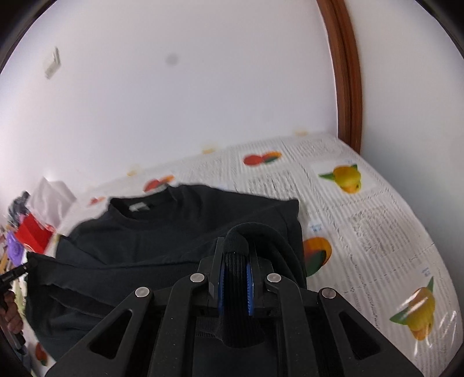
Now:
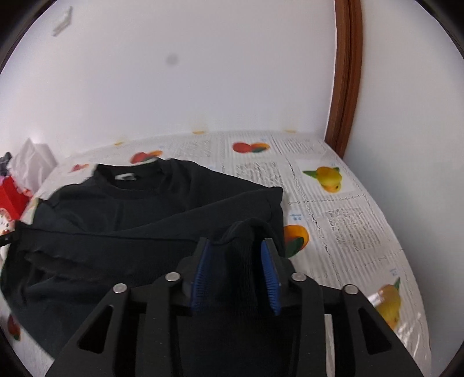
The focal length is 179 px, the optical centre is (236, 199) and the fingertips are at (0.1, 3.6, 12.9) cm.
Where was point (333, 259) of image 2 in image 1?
[360, 269]
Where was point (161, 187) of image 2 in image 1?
[173, 214]
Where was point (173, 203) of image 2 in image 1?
[187, 228]
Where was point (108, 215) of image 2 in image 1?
[126, 246]
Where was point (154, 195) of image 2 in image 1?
[167, 222]
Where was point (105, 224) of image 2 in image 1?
[124, 256]
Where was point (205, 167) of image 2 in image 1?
[216, 188]
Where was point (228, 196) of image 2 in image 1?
[241, 216]
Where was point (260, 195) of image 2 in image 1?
[274, 210]
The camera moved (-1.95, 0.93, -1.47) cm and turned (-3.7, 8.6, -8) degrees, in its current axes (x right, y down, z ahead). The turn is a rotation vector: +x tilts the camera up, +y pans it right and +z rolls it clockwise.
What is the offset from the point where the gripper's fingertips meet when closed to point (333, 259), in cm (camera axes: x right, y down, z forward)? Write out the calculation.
Same point in image 1: (360, 269)
Lens distortion: too large to triangulate
Depth by eye ≈ 18.6 cm
Right of the camera ≈ 11.9 cm
Down from the camera ≈ 7.4 cm
From the fingertips = (right, down, depth) − fingertips = (11.9, 7.4, 18.6) − (0.1, 3.6, 12.9) = (11.8, 3.8, 5.7) cm
Would the fingertips close on that exact spot? no
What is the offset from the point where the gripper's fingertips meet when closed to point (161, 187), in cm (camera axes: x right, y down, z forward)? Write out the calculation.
Same point in image 1: (173, 214)
Lens distortion: too large to triangulate
Depth by eye ≈ 26.5 cm
Right of the camera ≈ -11.9 cm
Down from the camera ≈ -1.8 cm
From the fingertips = (right, down, depth) − fingertips = (-11.9, -1.8, 26.5) − (0.1, 3.6, 12.9) = (-12.0, -5.4, 13.6) cm
Would the fingertips close on that exact spot? no
